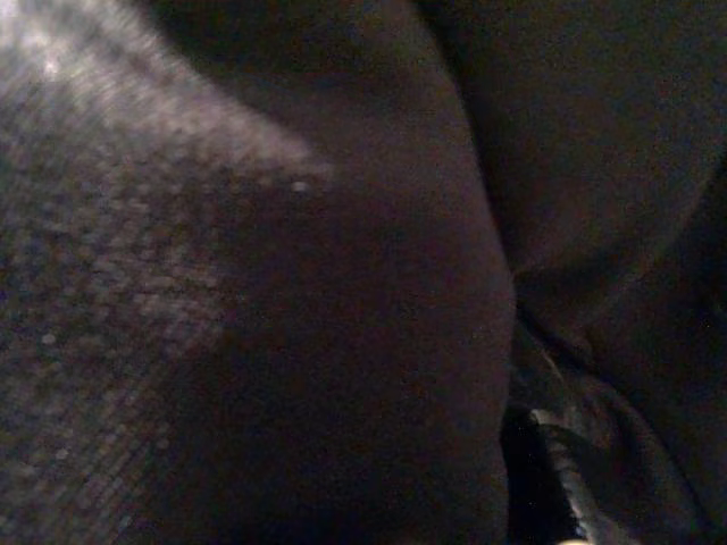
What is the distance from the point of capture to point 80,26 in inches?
2.43

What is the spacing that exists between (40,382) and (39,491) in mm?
13

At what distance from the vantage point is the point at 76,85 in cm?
6.2

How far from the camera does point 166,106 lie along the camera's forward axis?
0.198 feet

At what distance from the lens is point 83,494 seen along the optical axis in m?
0.058

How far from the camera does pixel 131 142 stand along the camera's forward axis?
0.061m

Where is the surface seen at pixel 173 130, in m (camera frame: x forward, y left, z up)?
(0.059, 0.025, 0.018)

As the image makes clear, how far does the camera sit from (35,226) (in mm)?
60

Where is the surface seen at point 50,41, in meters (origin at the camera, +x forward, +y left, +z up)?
(0.060, 0.041, 0.030)

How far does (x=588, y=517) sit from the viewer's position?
5.7 centimetres

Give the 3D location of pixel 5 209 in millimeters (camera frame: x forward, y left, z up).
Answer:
(58, 46, 7)

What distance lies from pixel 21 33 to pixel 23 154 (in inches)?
0.60

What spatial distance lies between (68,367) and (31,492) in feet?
0.050

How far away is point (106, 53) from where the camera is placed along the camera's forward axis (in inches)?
2.45

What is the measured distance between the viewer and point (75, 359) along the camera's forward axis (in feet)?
0.195
